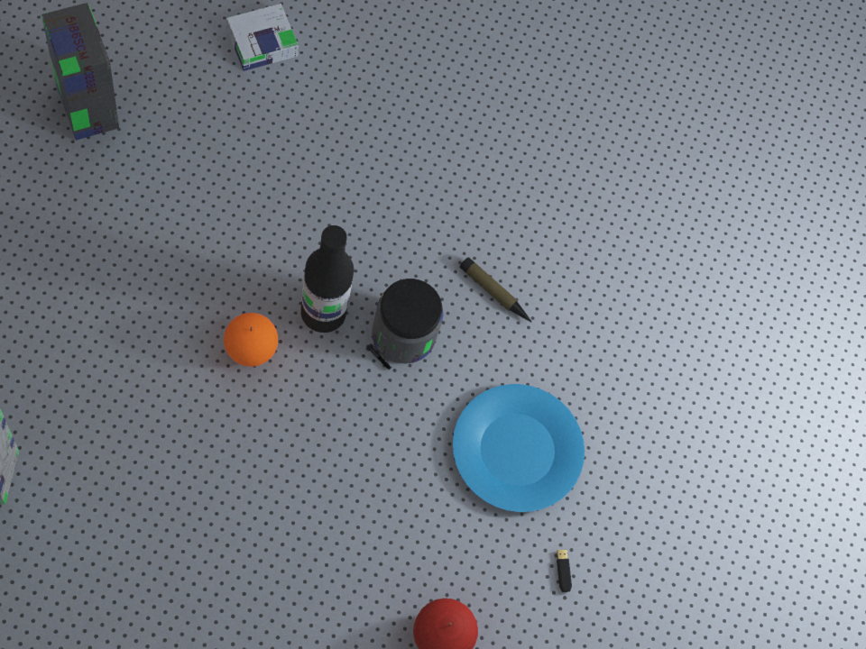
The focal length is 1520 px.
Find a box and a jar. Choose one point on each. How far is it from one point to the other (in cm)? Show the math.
Box: pixel (262, 37), depth ≈ 210.6 cm
Jar: pixel (407, 321), depth ≈ 189.8 cm
Difference across the image ≈ 44.4 cm
Depth difference = 210.6 - 189.8 = 20.8 cm
Distance = sqrt(difference across the image^2 + depth difference^2) = sqrt(44.4^2 + 20.8^2) = 49.0 cm
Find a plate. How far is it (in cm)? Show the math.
Position in the image: (519, 447)
Edges: (471, 401), (565, 494)
Size in the image = sqrt((565 - 471)^2 + (494 - 401)^2) = 132 px
True size ≈ 16.9 cm
Distance = focal length * true size / size in the image = 1520 * 16.9 / 132 = 194.6 cm
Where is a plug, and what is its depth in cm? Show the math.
Position in the image: (564, 571)
Edges: (561, 549), (566, 591)
Size in the image = sqrt((566 - 561)^2 + (591 - 549)^2) = 42 px
True size ≈ 5.3 cm
Distance = focal length * true size / size in the image = 1520 * 5.3 / 42 = 191.8 cm
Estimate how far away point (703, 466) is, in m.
1.98
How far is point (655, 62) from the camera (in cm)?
220.3
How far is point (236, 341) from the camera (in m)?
1.90
